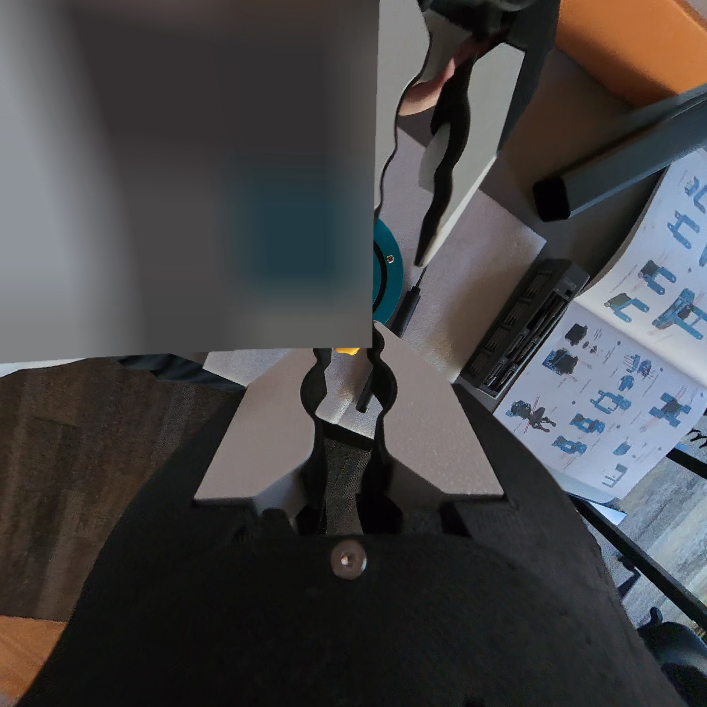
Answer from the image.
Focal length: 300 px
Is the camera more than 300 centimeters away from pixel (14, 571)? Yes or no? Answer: No.
